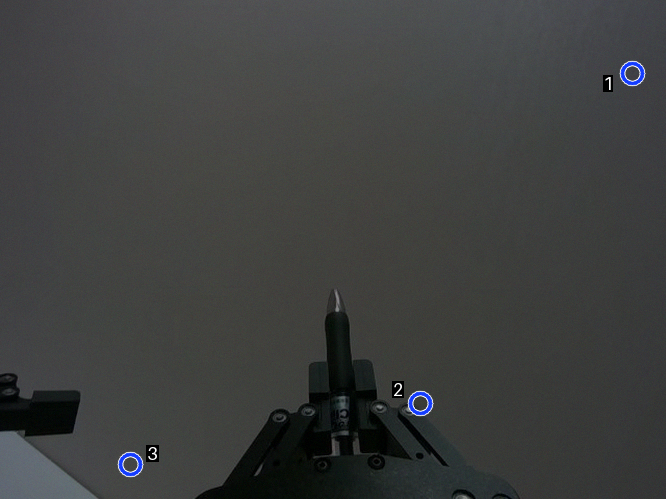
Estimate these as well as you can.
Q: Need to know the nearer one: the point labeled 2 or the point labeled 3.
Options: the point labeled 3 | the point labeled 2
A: the point labeled 2
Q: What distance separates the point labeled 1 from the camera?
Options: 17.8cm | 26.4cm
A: 26.4cm
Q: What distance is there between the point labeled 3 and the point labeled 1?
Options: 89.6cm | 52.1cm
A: 52.1cm
